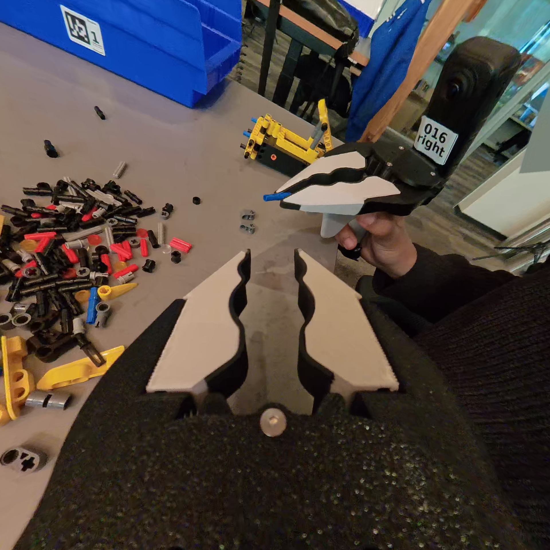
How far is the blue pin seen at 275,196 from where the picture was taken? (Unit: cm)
17.5 cm

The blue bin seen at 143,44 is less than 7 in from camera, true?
no

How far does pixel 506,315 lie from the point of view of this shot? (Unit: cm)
17.7 cm

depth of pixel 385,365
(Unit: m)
0.068 m

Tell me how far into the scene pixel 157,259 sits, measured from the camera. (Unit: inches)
7.2 in

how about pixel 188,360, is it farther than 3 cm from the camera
yes

